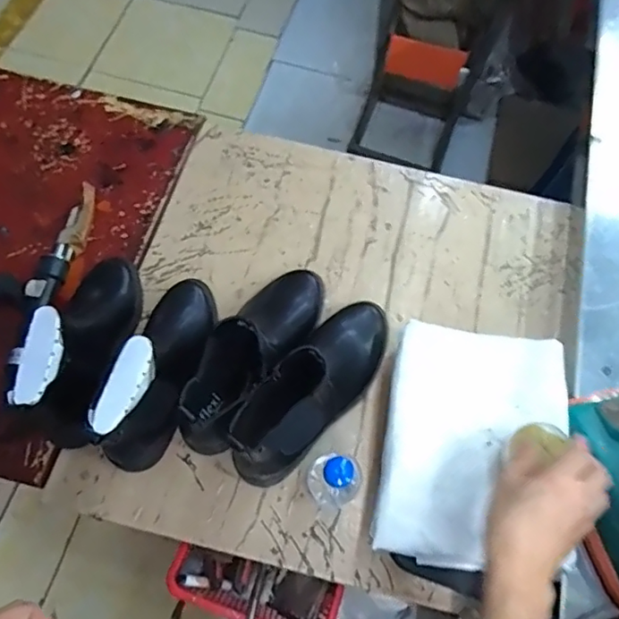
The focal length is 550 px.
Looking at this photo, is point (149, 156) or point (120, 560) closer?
point (149, 156)

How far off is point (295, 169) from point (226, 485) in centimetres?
49.1

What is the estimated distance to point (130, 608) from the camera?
48.67 inches

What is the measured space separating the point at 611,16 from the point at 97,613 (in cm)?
161.0

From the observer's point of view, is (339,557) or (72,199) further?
(72,199)

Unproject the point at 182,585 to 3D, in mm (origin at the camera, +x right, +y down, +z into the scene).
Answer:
(-153, 334, 667)

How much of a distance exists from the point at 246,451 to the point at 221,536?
183mm

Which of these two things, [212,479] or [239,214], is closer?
[212,479]

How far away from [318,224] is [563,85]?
76.93 inches

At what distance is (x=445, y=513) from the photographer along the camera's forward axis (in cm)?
57.6

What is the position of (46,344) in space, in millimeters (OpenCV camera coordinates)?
(-259, 35, 544)

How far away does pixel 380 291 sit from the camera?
780mm

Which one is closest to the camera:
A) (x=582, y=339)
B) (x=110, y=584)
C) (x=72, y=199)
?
(x=582, y=339)

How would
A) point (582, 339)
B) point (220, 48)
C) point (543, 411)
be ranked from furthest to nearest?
point (220, 48)
point (582, 339)
point (543, 411)

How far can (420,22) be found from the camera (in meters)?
1.450

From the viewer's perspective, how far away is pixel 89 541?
128.3cm

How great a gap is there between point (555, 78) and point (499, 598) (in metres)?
2.373

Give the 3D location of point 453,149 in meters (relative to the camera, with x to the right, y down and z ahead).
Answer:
(0.500, -0.556, 1.919)

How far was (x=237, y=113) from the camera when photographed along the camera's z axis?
208.6 cm

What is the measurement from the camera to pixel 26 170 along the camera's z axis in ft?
2.802

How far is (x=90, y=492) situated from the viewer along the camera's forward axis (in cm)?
64.1

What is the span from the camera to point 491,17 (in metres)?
1.423

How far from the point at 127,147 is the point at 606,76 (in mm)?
812
